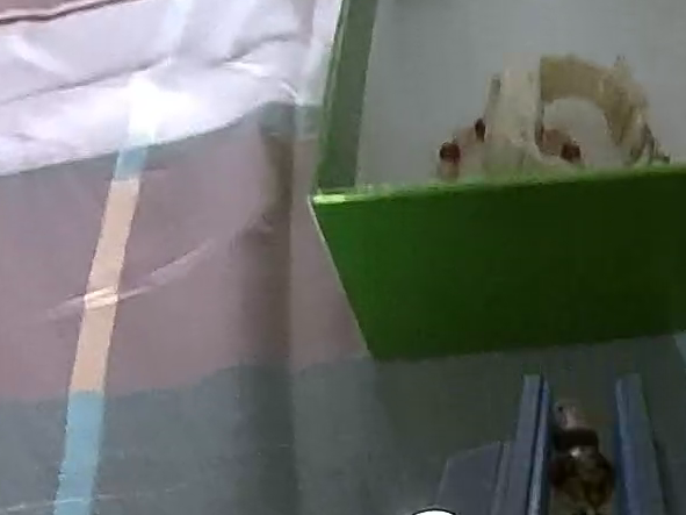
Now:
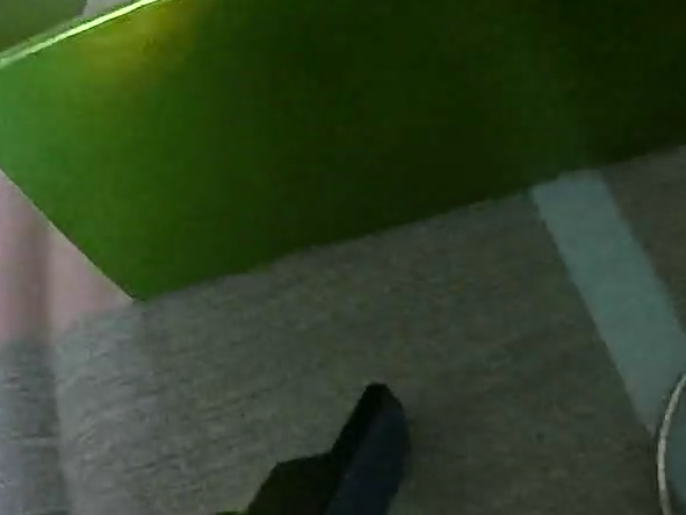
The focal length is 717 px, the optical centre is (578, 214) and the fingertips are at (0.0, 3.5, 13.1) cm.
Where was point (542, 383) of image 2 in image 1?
[669, 459]
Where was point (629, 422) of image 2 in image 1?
out of view
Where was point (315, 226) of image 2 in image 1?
[516, 335]
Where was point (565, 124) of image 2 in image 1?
out of view
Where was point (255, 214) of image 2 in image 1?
[477, 323]
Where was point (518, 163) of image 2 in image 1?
[666, 316]
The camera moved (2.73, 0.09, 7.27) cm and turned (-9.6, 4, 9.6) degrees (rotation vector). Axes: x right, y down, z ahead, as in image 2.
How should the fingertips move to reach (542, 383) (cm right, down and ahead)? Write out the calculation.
Same point in image 1: (669, 459)
Lens distortion: too large to triangulate
Estimated depth ≈ 13.0 cm
Right of the camera = (x − centre x) × depth / focal length = (542 − 578) × 13.0 / 717 = -0.7 cm
Down from the camera = (y − centre y) × depth / focal length = (383 − 214) × 13.0 / 717 = 3.1 cm
Offset = (right, down, depth) − fingertips = (-0.7, 3.1, 13.0) − (0.0, 3.5, 13.1) = (-0.7, -0.4, -0.1) cm
Between the fingers? yes
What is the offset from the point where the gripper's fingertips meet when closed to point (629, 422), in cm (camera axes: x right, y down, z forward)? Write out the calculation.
Same point in image 1: out of view, so can't triangulate
Estimated depth ≈ 12.6 cm
Right of the camera = (x − centre x) × depth / focal length = (629 − 578) × 12.6 / 717 = 0.9 cm
Down from the camera = (y − centre y) × depth / focal length = (422 − 214) × 12.6 / 717 = 3.7 cm
Offset = (right, down, depth) − fingertips = (0.9, 3.7, 12.6) − (0.0, 3.5, 13.1) = (0.9, 0.2, -0.5) cm
Between the fingers? yes
